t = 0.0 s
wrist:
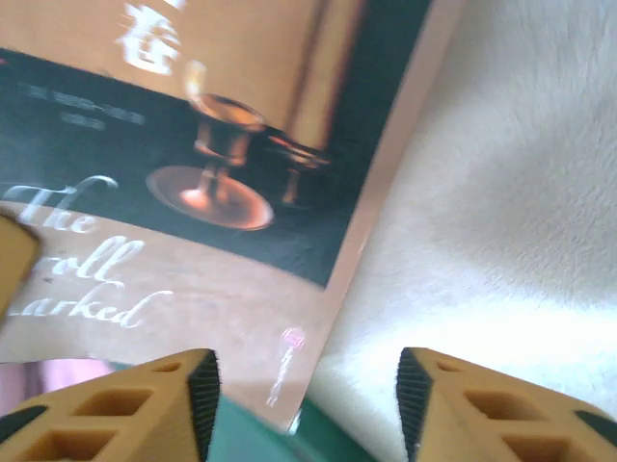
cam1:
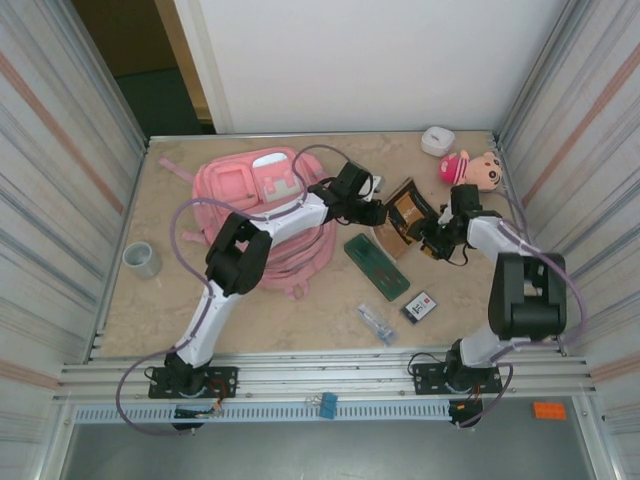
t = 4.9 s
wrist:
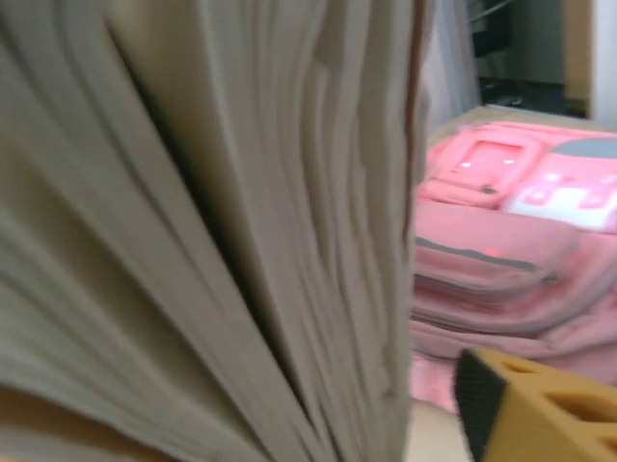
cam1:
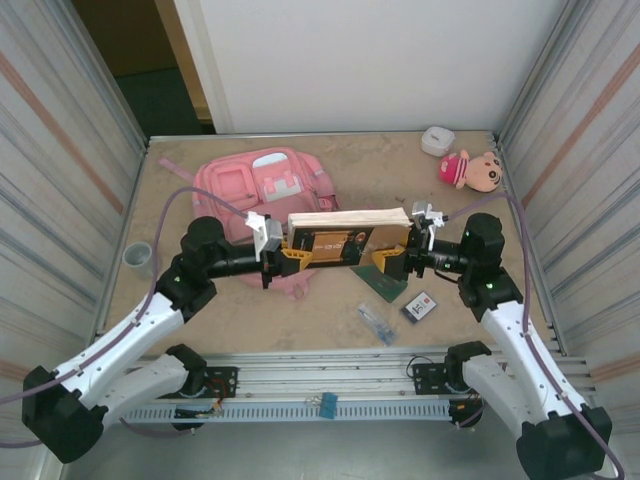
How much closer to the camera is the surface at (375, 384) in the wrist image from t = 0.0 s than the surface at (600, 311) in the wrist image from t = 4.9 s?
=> 158 mm
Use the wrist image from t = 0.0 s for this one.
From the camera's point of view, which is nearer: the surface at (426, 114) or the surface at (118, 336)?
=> the surface at (426, 114)
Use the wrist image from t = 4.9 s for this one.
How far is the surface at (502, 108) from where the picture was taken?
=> 810 mm
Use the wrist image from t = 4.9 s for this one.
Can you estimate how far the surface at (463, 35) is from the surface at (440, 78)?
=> 94 mm
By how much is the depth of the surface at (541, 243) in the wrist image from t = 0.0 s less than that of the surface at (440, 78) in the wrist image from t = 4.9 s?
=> 747 mm
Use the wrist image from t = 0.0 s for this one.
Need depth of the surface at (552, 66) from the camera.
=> 87 mm
